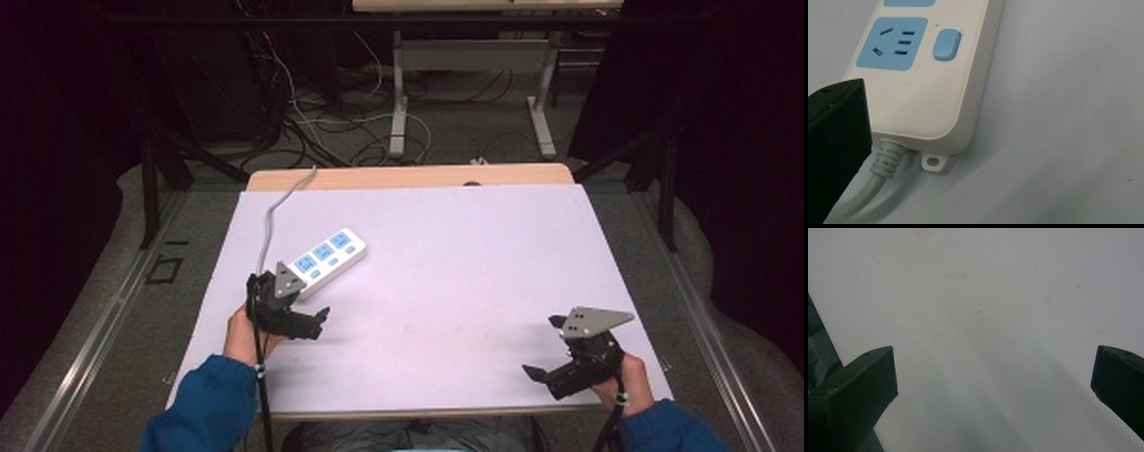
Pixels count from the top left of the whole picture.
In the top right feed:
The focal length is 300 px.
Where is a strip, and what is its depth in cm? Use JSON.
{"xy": [932, 24], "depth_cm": 16.2}
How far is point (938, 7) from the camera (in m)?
0.167
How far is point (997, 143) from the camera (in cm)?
15.4
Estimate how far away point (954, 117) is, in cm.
13.4
